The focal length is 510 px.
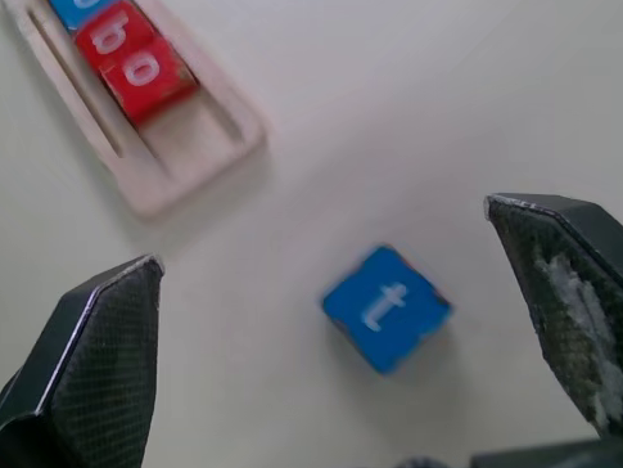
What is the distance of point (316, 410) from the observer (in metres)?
0.158

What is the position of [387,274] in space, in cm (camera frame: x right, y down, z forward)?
(2.3, 1.2, 15.6)

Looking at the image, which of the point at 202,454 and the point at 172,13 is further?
the point at 172,13

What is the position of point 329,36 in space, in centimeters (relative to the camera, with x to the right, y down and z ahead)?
(0.7, -8.2, 20.8)

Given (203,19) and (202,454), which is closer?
(202,454)

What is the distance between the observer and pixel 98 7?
7.95 inches

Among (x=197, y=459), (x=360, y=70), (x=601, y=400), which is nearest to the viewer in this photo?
(x=601, y=400)

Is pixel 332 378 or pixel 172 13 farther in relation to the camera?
pixel 172 13

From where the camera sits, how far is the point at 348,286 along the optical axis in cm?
15.6

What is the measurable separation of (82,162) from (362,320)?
123 millimetres

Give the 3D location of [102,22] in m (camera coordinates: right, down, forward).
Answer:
(-0.086, -0.087, 0.199)

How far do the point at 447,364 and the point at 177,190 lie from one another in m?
0.109

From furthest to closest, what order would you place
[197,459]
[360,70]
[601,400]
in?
[360,70] > [197,459] > [601,400]

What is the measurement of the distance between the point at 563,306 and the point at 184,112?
156 mm

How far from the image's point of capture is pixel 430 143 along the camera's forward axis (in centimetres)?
18.9

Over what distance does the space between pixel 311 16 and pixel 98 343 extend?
0.590 feet

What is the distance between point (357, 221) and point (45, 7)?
0.168 meters

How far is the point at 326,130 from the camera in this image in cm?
19.3

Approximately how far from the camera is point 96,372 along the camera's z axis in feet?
0.228

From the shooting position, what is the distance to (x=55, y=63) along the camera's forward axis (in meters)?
0.205

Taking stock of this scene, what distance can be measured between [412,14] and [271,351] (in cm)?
14.8

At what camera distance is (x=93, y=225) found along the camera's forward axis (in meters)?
0.181

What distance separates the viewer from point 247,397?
15.9 cm
